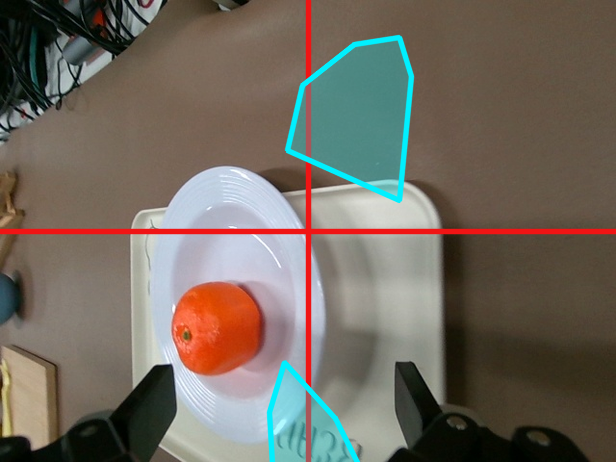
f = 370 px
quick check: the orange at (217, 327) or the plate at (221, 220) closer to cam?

That's the orange.

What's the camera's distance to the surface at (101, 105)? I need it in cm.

The camera is 55.6 cm from the surface at (101, 105).

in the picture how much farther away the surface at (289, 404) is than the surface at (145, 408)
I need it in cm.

Close to 14.3 cm.

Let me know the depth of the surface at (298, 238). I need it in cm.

The surface at (298, 238) sits about 26.5 cm away.

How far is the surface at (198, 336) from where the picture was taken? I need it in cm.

27.4 cm from the camera.

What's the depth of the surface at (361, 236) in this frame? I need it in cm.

Roughly 25.8 cm from the viewpoint.

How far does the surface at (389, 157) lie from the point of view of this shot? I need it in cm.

About 24.9 cm.

